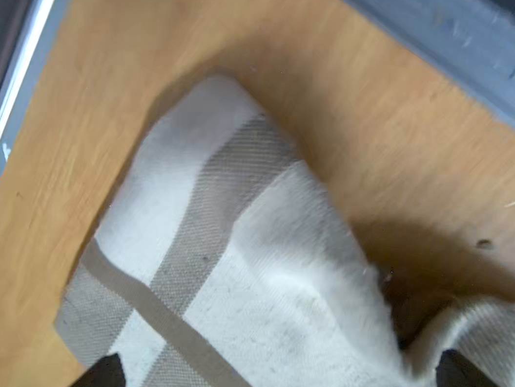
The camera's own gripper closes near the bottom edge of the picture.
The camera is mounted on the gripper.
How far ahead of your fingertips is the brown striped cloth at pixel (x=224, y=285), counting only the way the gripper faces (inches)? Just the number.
3.5

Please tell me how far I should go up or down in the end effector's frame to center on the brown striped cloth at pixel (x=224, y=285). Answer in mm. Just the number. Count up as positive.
-51

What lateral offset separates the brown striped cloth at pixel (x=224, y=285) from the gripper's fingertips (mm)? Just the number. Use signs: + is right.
-27

